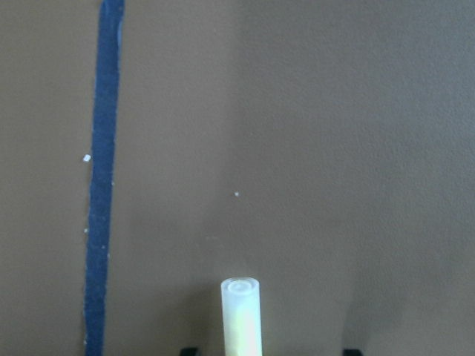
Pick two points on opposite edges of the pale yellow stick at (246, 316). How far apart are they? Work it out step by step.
True span: about 1.6 cm
Endpoints: (223, 317), (260, 316)
Span in the image = sqrt((260 - 223)^2 + (317 - 316)^2) = 37 px
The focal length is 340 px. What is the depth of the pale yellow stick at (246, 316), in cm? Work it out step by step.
Distance from the camera = focal length * true span / span in the image = 340 * 1.6 / 37 = 14.7 cm
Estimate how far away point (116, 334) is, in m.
0.16
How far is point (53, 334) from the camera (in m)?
0.16
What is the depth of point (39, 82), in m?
0.14
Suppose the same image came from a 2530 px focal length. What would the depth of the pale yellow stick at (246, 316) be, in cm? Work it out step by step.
Distance from the camera = focal length * true span / span in the image = 2530 * 1.6 / 37 = 109.4 cm
